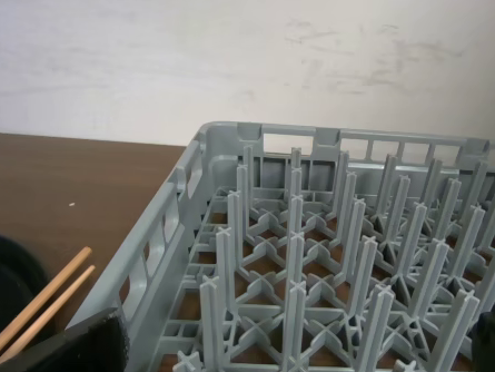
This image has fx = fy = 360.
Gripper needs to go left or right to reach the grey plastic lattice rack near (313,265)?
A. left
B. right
B. right
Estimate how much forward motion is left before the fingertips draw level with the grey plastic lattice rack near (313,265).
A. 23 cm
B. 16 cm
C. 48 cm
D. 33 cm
A. 23 cm
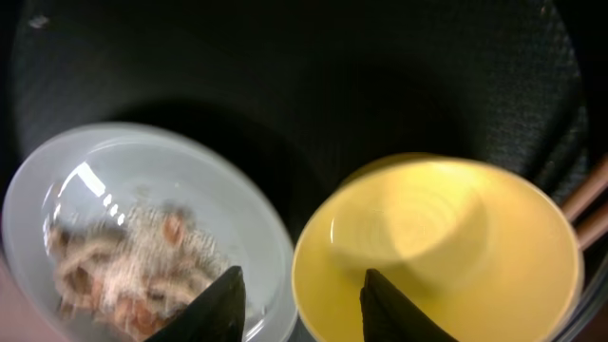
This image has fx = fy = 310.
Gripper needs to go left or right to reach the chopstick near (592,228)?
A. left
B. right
B. right
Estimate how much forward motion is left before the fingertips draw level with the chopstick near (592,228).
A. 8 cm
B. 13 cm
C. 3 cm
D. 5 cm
D. 5 cm
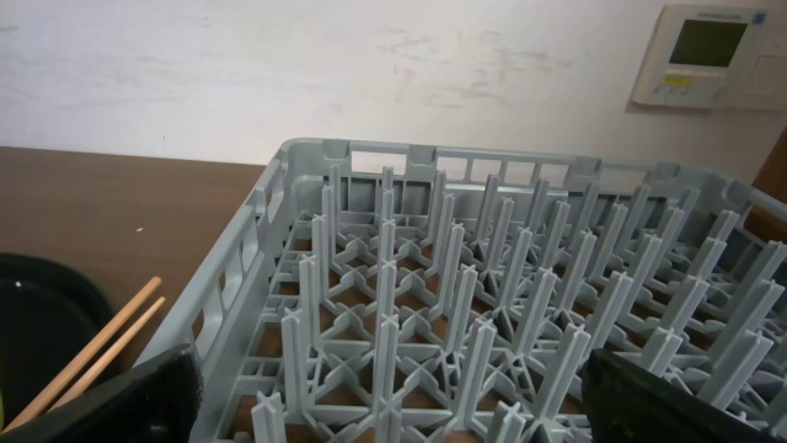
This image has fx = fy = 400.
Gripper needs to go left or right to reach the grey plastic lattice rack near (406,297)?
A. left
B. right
B. right
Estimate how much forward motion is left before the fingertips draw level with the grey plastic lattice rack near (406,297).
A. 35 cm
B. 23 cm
B. 23 cm
